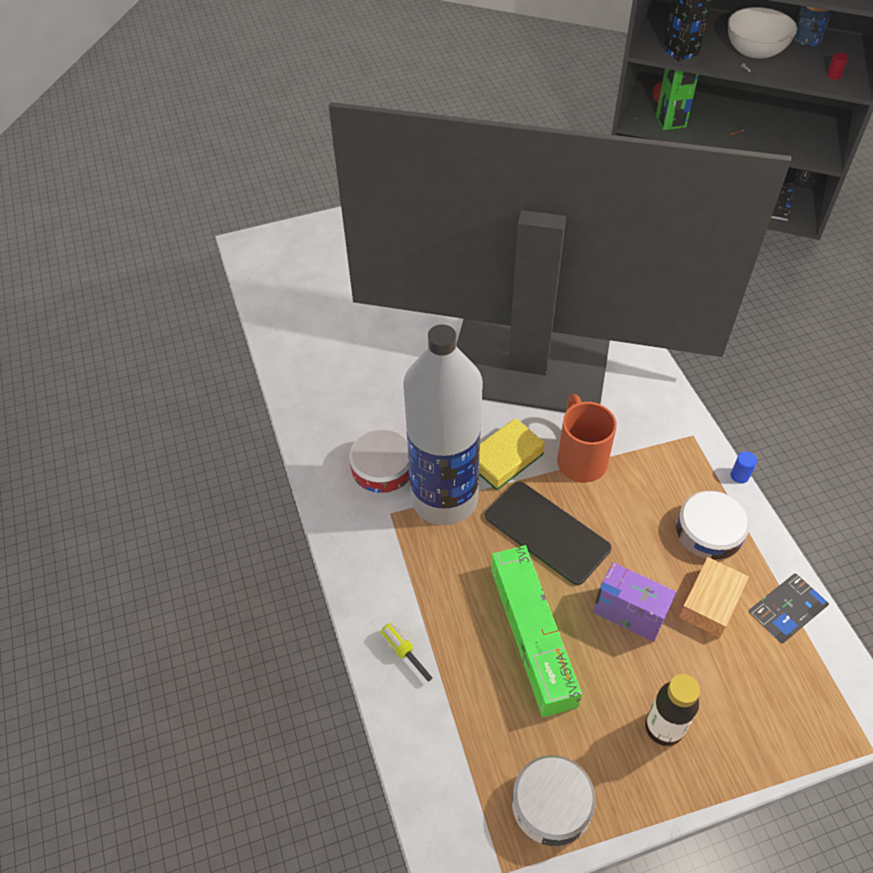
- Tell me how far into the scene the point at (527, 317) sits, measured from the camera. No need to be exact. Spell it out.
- one hundred twenty-four centimetres
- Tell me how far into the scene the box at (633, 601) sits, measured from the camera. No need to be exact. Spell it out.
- one hundred six centimetres
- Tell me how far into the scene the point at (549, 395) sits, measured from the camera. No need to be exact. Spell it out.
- one hundred thirty-one centimetres
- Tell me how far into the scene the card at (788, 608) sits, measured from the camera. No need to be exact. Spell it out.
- one hundred twelve centimetres
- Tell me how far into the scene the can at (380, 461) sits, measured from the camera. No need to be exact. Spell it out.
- one hundred twenty-two centimetres
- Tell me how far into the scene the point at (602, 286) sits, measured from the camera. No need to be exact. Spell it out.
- one hundred twenty-one centimetres
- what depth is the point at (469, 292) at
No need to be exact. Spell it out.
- one hundred twenty-seven centimetres
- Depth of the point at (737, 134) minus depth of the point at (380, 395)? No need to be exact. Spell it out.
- one hundred thirty-three centimetres
